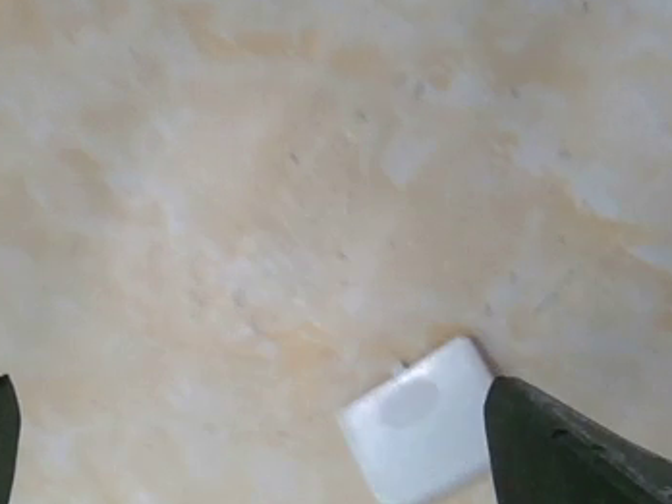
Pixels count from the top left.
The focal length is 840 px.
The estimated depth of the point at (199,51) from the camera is 28.7cm.
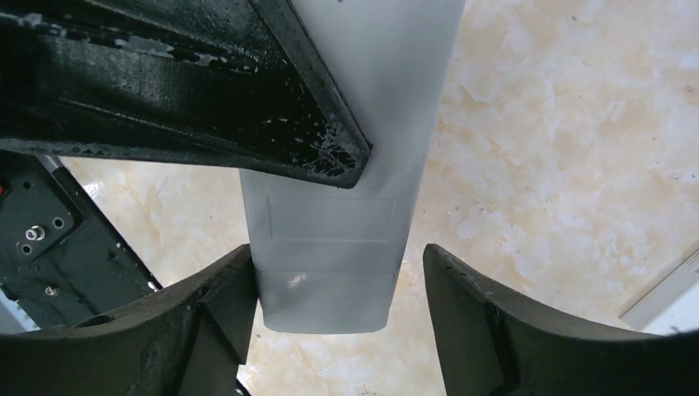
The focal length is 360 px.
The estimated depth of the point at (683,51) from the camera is 25.8cm.
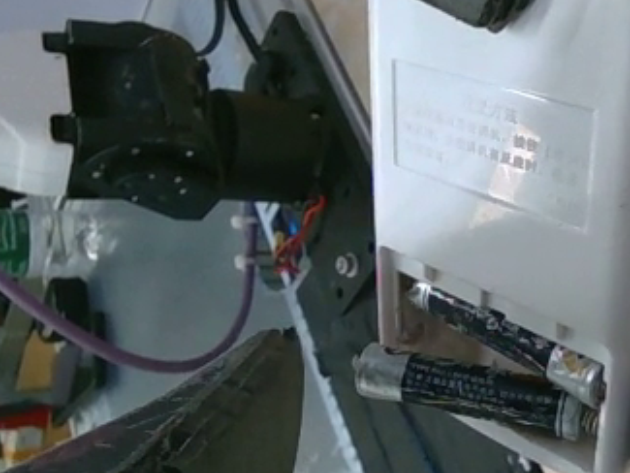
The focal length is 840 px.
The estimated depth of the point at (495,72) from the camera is 11.5cm.
